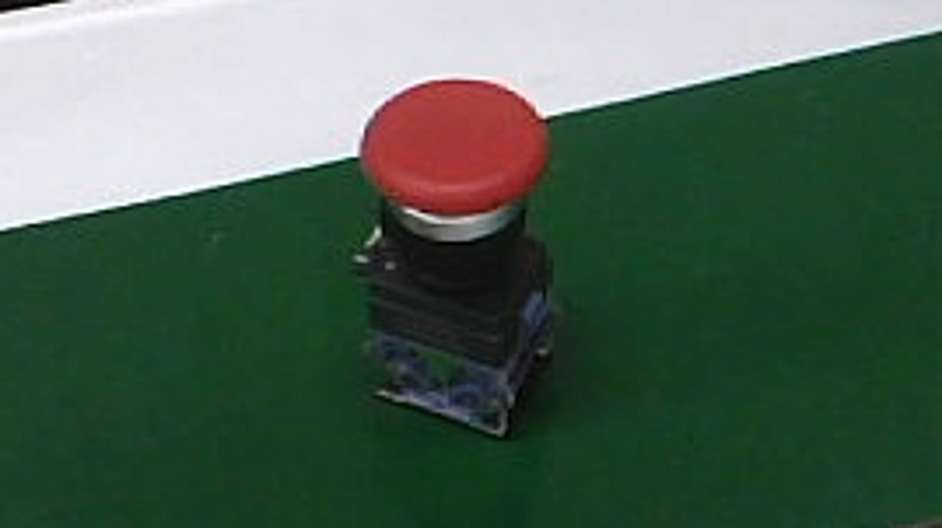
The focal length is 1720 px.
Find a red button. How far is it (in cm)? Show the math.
Location: (460, 145)
Opposite edges: (362, 148), (548, 148)
Size in pixels = 548 - 362 = 186 px
Physical size ≈ 3.7 cm
Depth = focal length × physical size / size in pixels = 1720 × 3.7 / 186 = 34.2 cm
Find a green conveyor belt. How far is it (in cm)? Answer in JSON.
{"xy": [1, 494], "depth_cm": 38.4}
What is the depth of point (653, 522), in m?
0.368
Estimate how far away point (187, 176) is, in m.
0.551
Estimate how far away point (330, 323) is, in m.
0.413
